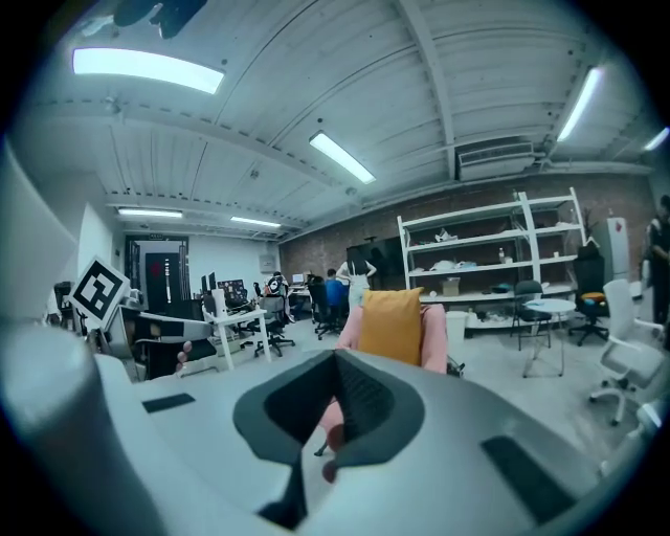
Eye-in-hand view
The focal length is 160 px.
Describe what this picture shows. A wide-angle view of a workshop-like office with desks, chairs, people in the background, tall white shelves and a pink chair holding a yellow cushion, seen past a gripper.
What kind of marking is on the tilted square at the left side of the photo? A black and white blocky pattern
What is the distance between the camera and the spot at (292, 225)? approximately 4.32m
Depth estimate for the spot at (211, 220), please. approximately 3.25m
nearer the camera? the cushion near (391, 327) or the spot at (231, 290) the cushion near (391, 327)
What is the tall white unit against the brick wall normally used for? It is normally used for storing things on its shelves.
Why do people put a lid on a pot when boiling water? A lid keeps the heat in so the water boils faster.
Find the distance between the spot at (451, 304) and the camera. approximately 2.43m
